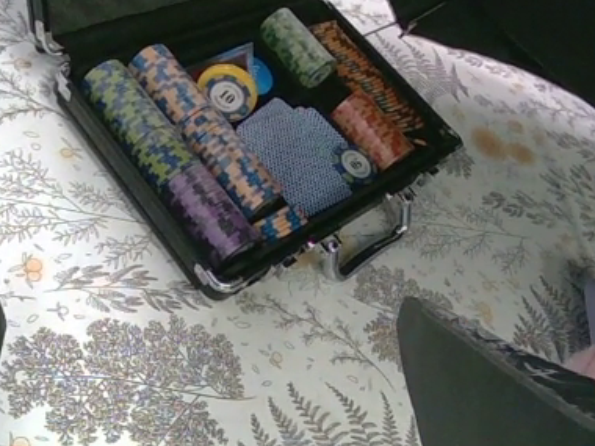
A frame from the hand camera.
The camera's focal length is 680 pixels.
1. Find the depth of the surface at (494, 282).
about 0.600 m
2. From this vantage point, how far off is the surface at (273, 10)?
about 0.609 m
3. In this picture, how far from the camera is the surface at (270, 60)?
about 0.600 m
